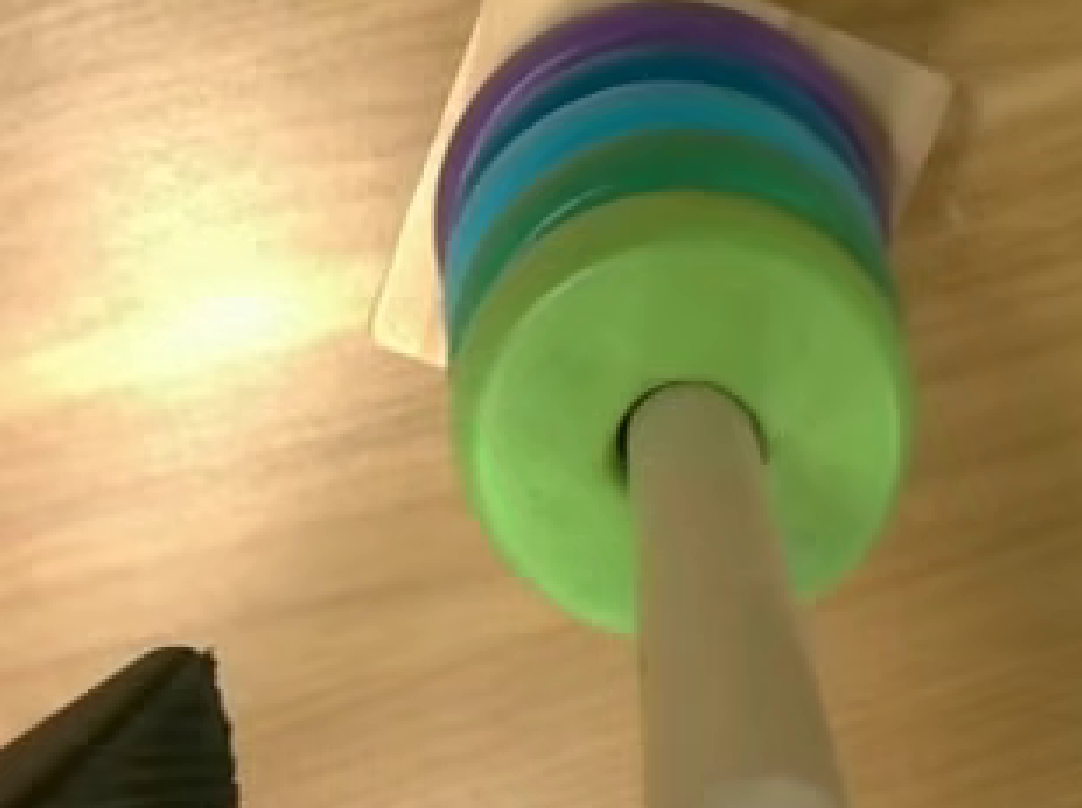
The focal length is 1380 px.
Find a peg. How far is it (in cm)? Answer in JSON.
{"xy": [733, 697], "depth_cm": 9.7}
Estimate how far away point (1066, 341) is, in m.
0.282
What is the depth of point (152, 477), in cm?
27.2
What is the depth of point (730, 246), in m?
0.146
